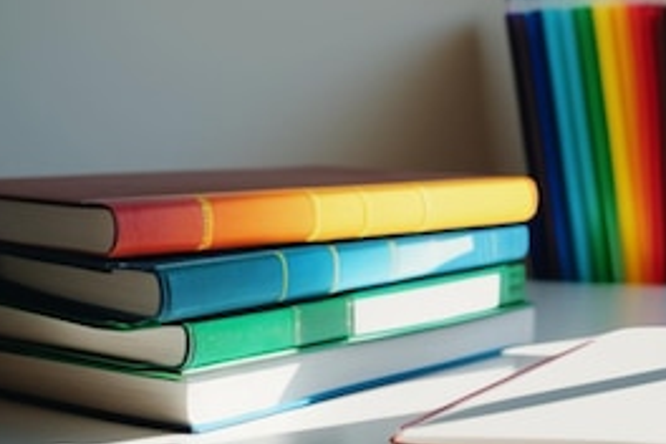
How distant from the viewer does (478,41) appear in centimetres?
213

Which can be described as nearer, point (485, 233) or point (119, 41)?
point (485, 233)

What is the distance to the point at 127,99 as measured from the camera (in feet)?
5.57

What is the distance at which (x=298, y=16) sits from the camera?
188cm

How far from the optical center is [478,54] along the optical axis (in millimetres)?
2138

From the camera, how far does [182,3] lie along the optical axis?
68.6 inches

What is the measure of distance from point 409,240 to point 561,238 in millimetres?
431

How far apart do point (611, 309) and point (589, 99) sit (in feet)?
0.73

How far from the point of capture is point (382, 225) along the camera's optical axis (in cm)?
75

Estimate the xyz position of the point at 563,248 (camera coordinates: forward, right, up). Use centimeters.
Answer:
(117, 20, -2)

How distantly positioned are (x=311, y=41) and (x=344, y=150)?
16 cm

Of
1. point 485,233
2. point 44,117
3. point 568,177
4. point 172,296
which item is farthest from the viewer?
point 44,117

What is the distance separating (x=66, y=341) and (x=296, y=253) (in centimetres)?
12

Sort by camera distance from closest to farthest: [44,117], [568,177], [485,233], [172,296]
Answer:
[172,296] → [485,233] → [568,177] → [44,117]

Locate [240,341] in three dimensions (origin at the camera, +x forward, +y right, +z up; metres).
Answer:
(0.65, -0.04, -0.06)

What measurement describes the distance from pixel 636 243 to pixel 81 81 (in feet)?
2.52

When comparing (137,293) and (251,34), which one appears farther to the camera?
(251,34)

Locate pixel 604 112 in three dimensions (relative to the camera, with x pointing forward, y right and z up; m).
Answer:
(1.14, 0.23, 0.09)

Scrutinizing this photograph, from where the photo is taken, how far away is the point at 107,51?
1.67 meters

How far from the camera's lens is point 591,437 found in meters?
0.56

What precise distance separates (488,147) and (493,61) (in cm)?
14

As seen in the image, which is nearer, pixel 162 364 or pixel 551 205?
pixel 162 364

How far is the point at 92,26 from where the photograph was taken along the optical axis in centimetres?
166
